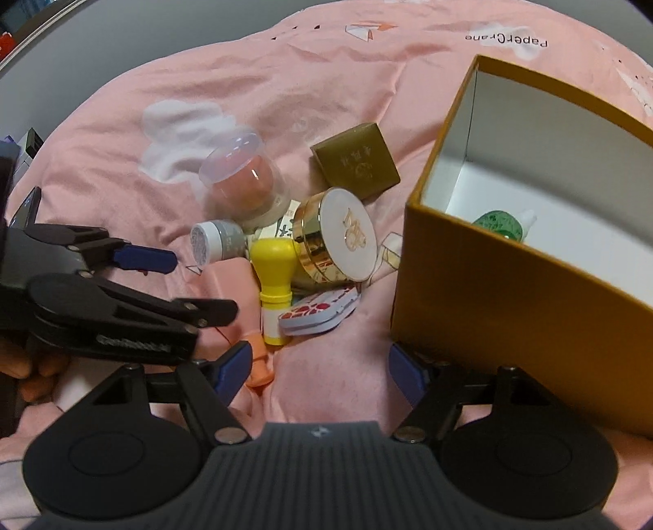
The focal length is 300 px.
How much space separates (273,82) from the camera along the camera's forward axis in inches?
11.00

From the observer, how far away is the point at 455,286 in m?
0.110

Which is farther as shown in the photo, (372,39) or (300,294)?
(372,39)

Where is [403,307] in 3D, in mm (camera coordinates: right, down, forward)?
(39, 16, 143)

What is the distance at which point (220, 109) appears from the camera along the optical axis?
0.266m

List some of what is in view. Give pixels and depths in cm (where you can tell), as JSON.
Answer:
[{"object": "gold compact", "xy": [339, 237], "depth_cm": 21.7}, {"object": "green bottle", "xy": [500, 226]}, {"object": "open orange box", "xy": [510, 294], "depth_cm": 9.5}]

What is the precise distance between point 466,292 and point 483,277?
13 millimetres

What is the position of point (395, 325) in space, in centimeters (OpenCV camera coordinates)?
(4.0, 2.8, 16.2)

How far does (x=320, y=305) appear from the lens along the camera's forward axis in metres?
0.207

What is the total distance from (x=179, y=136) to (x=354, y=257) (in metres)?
0.206

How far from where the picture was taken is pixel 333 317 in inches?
7.85

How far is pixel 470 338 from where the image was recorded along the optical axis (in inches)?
5.16

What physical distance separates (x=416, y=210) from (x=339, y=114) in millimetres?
244

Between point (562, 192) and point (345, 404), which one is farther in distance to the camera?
point (562, 192)

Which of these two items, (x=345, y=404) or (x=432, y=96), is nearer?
(x=345, y=404)

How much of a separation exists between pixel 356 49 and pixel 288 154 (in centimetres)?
21.4

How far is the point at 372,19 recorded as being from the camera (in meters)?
0.457

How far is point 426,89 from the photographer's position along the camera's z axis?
286 mm
